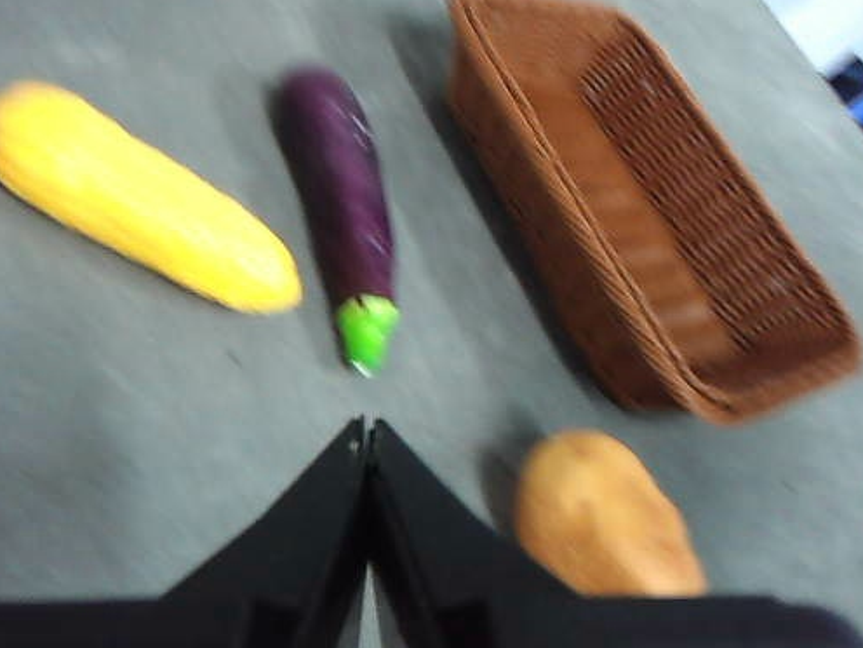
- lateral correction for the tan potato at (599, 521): right
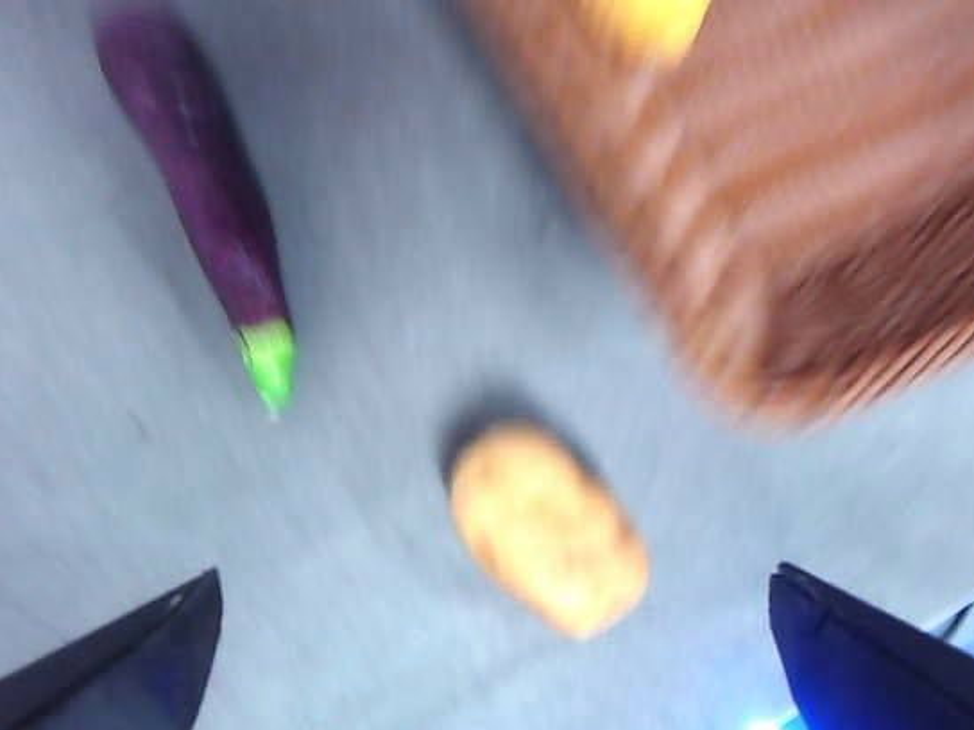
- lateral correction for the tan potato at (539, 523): right
